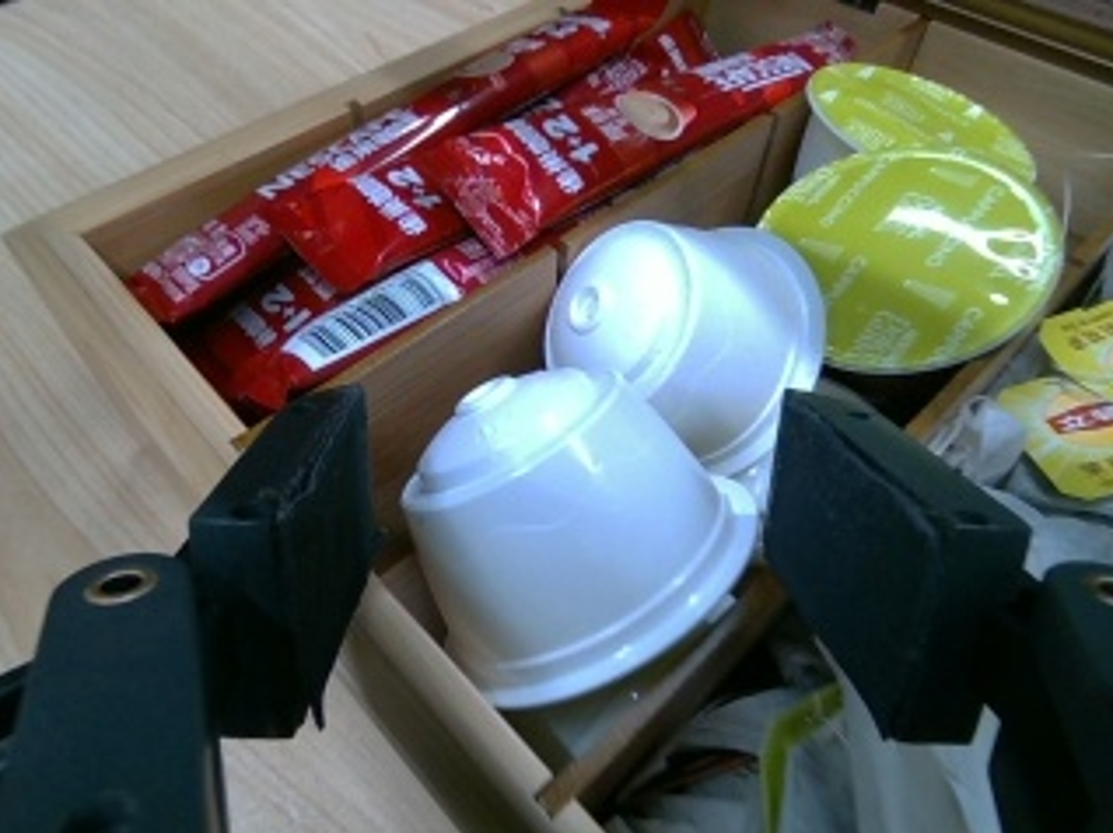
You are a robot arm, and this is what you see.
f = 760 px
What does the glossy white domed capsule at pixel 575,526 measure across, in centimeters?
3.8

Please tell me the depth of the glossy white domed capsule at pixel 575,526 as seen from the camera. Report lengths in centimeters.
8.8

